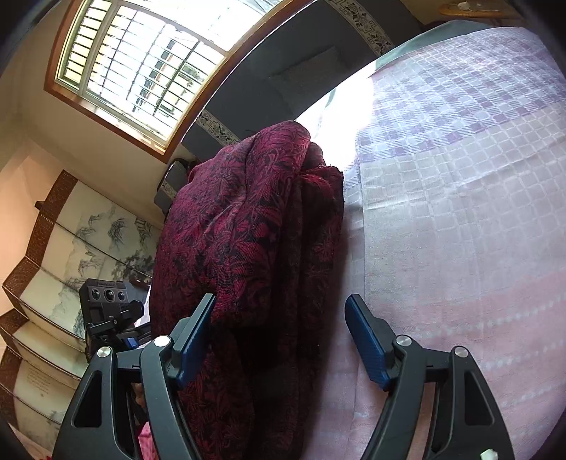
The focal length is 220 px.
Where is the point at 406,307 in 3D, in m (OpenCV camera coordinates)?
(0.066, 0.036, 0.097)

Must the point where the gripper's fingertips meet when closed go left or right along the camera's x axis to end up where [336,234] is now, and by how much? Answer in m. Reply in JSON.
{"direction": "right", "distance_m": 0.038}

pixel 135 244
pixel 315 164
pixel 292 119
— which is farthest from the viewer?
pixel 135 244

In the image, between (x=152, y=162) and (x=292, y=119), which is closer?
(x=292, y=119)

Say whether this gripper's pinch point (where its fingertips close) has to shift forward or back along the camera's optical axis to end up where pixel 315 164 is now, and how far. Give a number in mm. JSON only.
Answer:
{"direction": "forward", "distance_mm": 40}

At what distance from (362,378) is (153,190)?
7.158ft

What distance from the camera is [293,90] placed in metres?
0.893

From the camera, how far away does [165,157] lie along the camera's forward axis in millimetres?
1558

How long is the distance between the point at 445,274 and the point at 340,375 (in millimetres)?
84

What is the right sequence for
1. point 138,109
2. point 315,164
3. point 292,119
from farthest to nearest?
point 138,109 → point 292,119 → point 315,164

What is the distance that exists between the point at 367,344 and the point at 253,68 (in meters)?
1.243

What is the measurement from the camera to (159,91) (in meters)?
1.263

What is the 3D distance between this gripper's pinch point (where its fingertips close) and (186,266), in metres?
0.071

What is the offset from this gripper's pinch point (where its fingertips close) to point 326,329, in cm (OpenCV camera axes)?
(2.9, 2.3, 0.4)

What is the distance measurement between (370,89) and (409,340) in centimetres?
31.0

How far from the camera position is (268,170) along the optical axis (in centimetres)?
14.4

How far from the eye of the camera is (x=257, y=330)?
11.5 cm

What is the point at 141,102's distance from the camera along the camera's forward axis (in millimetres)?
1301

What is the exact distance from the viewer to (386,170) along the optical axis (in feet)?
0.503

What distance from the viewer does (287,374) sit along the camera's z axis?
0.102 m

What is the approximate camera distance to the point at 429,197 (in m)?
0.115

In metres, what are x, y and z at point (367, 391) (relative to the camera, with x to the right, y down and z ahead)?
(0.045, 0.080, 0.086)

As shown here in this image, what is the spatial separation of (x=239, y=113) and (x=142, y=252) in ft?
5.526

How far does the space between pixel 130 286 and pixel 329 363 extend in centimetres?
190.3

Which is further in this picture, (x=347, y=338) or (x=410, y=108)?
(x=410, y=108)

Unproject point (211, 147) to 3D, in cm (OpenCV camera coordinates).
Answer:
(-46.6, -60.6, 129.8)

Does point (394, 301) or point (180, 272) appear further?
point (180, 272)
